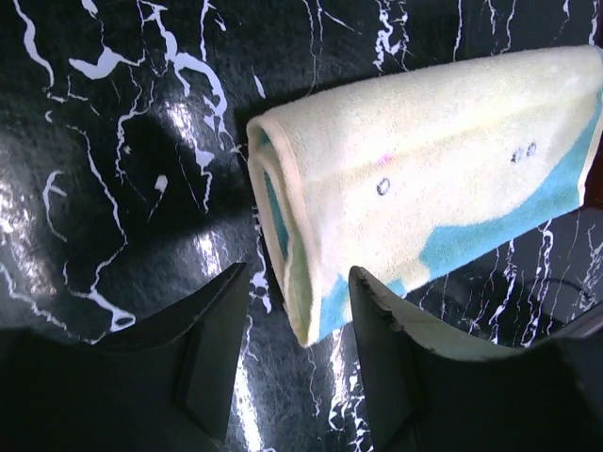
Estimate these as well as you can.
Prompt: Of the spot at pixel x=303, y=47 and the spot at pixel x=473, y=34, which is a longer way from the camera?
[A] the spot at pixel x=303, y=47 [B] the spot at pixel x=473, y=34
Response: B

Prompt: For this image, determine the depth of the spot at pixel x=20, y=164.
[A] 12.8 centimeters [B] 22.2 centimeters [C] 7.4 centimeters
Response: A

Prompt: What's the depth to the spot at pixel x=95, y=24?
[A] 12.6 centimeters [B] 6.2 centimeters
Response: A

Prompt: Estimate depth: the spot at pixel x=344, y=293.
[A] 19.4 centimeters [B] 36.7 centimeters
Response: A

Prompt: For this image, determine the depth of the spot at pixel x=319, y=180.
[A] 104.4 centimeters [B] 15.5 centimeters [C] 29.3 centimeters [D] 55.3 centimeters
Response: B

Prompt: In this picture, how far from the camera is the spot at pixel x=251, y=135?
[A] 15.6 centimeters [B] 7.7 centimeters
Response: A

